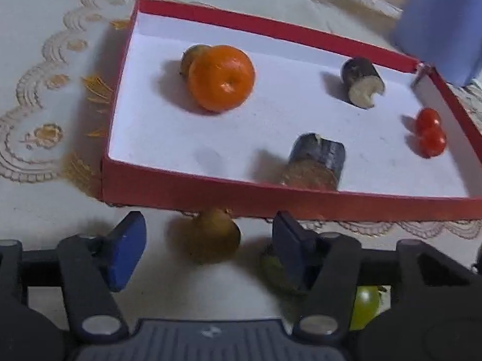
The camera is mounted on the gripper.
Question: To have a horizontal scan of the image reach the orange fruit at 222,71 only after the cherry tomato at 432,138, should it begin at the right or left edge?
Answer: right

Question: If the robot pushed the blue kettle sideways toward the small yellow-brown round fruit at 214,235, would it push to the right or left, as seen by the camera?
Answer: left

Question: If you rotated the image a full 360 degrees, which side of the orange fruit at 222,71 would the cherry tomato at 432,138 be on, right or left?
Answer: right

Question: If the photo were cut along a vertical line running between the blue kettle and the small yellow-brown round fruit at 214,235, which piece would hold the small yellow-brown round fruit at 214,235, the right or left one?
Answer: left

